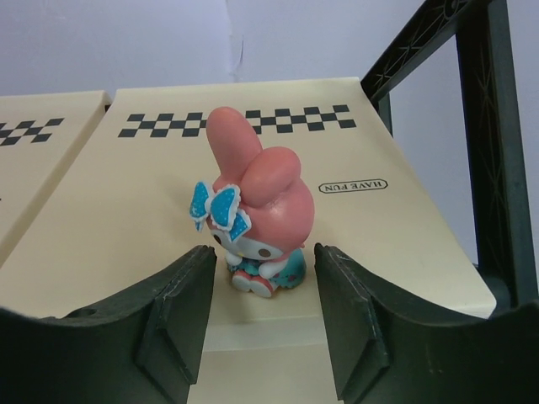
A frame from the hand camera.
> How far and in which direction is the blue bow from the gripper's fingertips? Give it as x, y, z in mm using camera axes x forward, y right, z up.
(-39, -13, 17)
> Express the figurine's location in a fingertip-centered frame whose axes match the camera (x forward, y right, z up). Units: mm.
(-35, -1, 16)
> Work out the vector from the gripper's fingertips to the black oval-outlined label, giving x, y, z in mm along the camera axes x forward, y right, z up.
(54, 69, 29)
